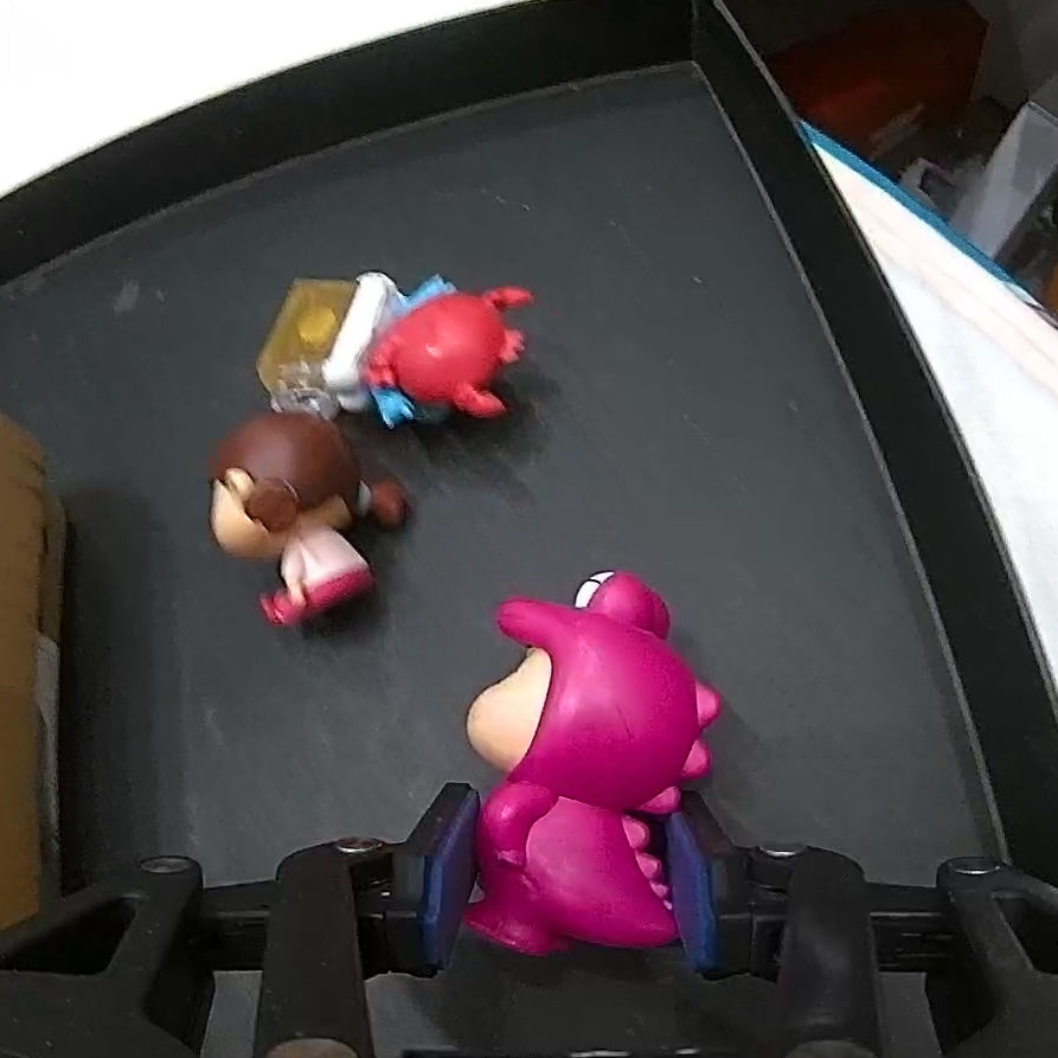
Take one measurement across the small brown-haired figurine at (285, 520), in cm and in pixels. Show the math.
True size ≈ 3.1 cm
Endpoints: (234, 554), (361, 471)
Size in pixels = √((361 − 234)² + (554 − 471)²) = 152 px
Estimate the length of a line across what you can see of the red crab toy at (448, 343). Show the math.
True size ≈ 2.9 cm
Endpoints: (386, 333), (520, 356)
Size in pixels = √((520 − 386)² + (356 − 333)²) = 136 px
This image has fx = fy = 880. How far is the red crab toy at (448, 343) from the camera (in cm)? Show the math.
Distance from the camera = focal length × true size ÷ size in pixels = 880 × 2.9 ÷ 136 = 18.8 cm
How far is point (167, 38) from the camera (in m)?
0.299
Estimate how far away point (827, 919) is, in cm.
7.9
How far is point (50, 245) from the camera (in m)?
0.235
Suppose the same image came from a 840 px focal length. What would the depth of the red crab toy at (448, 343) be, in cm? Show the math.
Distance from the camera = focal length × true size ÷ size in pixels = 840 × 2.9 ÷ 136 = 17.9 cm
